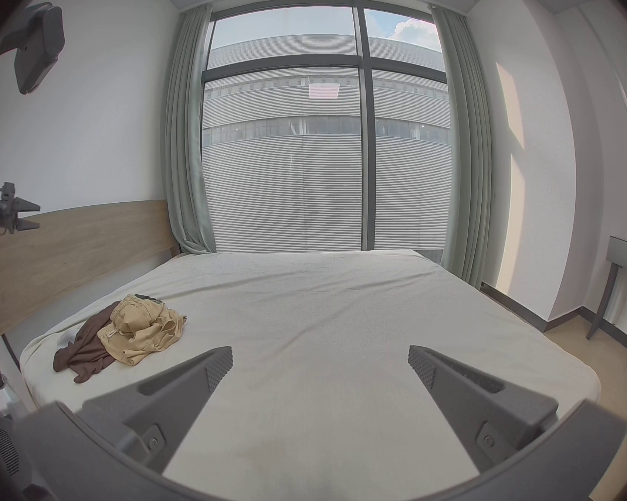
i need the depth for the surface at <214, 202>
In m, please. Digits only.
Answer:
1.50
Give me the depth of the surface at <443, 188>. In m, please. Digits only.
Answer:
1.38
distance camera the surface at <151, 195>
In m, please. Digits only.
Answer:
1.16
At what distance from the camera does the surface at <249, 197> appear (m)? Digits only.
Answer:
1.51
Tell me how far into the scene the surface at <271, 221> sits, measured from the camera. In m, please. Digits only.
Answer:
1.56
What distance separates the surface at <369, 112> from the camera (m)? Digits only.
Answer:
1.24
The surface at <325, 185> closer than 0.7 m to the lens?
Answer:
Nope
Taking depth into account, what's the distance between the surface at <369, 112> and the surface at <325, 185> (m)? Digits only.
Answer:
0.68
